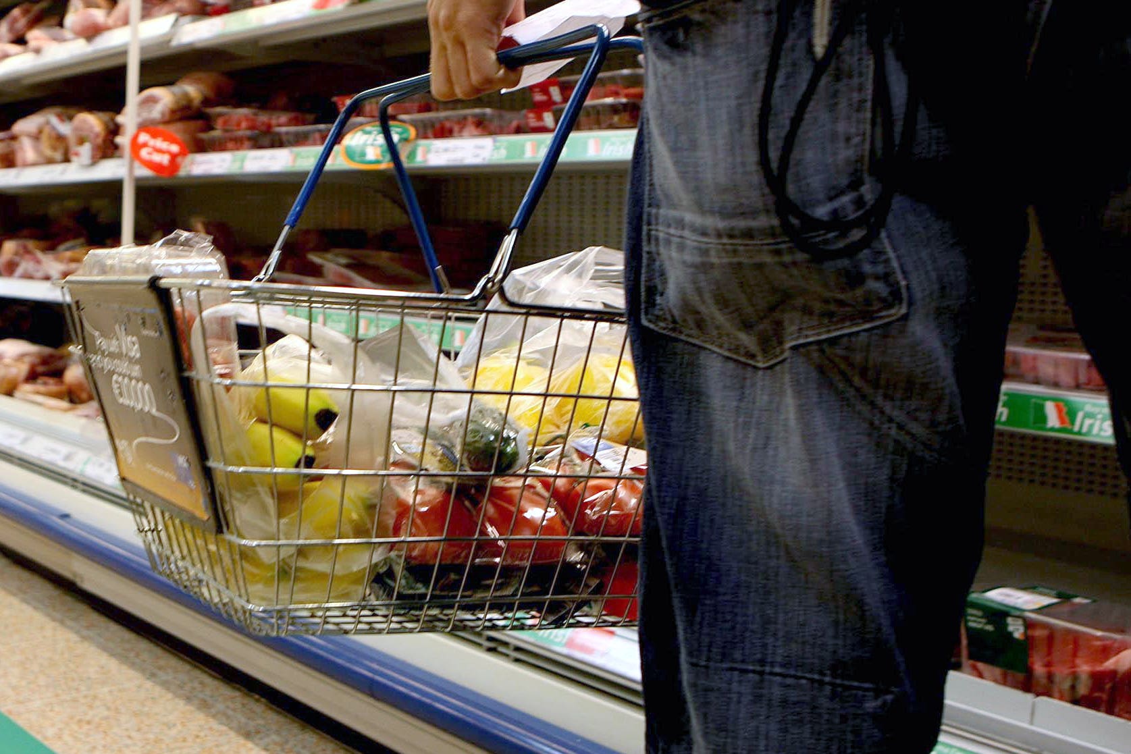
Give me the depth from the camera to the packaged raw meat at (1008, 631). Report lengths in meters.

1.428

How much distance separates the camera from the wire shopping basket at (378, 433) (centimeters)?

105.2

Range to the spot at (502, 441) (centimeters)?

106.6

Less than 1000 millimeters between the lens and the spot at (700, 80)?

Yes

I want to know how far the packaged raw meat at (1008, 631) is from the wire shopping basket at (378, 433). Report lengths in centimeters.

70.7

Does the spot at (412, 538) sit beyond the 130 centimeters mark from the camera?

No

